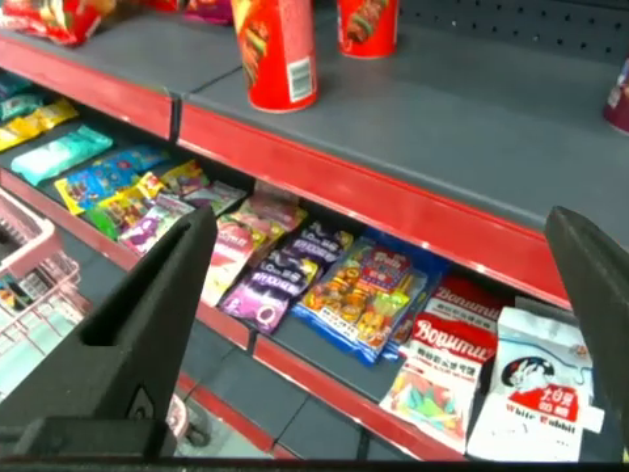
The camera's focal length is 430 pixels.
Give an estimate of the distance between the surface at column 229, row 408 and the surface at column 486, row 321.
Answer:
68.1cm
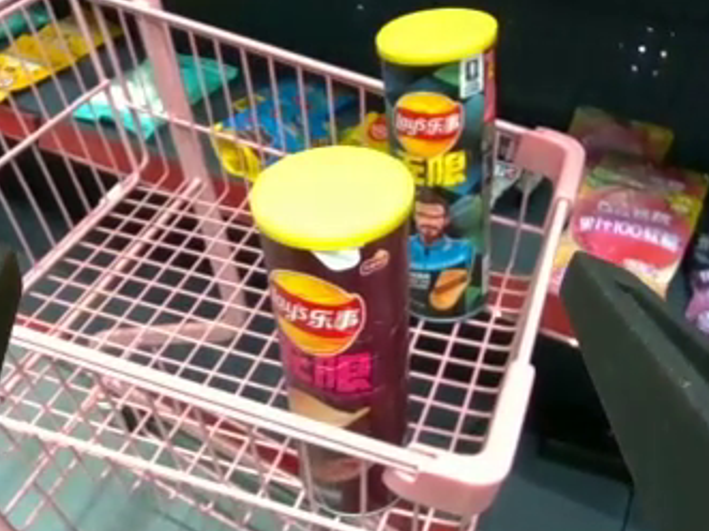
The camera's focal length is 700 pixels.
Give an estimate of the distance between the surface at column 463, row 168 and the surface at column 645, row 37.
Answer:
50.5cm
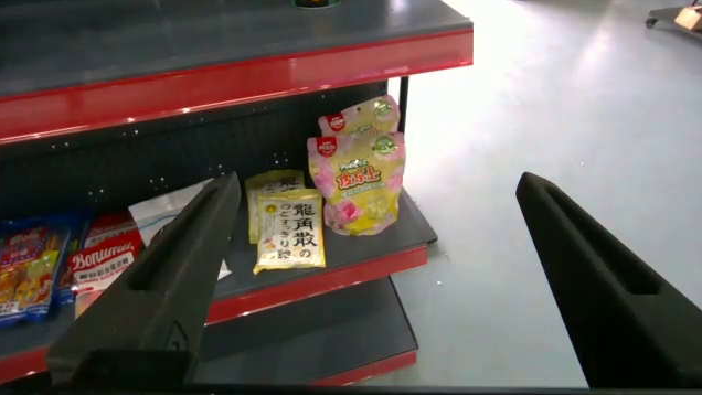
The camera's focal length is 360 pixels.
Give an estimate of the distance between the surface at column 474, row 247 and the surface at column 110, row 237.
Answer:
123.4cm
